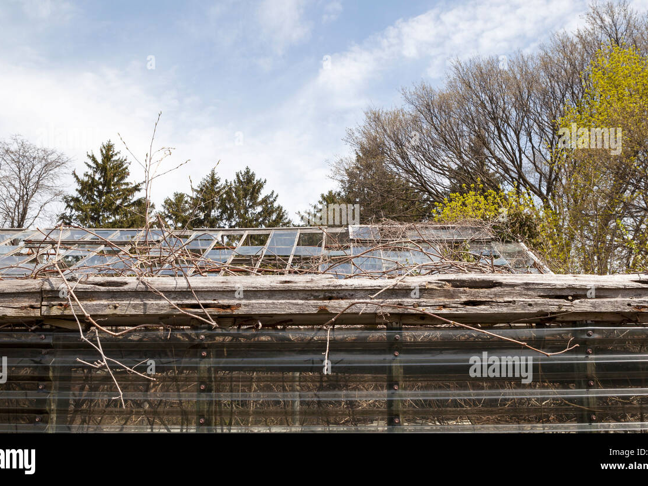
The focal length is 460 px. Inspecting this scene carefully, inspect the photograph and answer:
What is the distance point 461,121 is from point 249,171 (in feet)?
63.1

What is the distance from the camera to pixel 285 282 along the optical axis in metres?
3.76

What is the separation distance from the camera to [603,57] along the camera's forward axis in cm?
1825

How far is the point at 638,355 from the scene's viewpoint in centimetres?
389

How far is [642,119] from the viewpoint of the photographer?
46.8 feet

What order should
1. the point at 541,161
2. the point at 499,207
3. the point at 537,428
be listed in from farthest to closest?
1. the point at 541,161
2. the point at 499,207
3. the point at 537,428

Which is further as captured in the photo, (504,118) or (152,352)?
(504,118)

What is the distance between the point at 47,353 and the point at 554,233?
50.3 feet

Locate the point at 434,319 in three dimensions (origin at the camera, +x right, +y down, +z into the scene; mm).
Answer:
(915, 634, 3809)

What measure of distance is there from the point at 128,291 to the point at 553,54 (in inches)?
1079

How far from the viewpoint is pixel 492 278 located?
12.3ft

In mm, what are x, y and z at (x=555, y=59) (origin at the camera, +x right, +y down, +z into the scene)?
(12448, -9863, 24756)

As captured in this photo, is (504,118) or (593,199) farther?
(504,118)

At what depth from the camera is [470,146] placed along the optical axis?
26.4 metres

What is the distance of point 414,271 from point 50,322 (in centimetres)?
319

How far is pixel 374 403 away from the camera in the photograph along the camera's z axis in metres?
3.87

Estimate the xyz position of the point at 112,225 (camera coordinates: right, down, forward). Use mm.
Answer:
(-14086, -1136, 30993)

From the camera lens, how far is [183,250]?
4.20m

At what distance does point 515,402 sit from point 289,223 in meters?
35.8

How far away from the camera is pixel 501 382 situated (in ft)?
12.8

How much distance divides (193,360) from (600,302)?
3.41 meters

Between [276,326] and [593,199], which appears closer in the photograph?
[276,326]

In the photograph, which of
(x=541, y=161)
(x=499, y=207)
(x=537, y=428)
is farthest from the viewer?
(x=541, y=161)
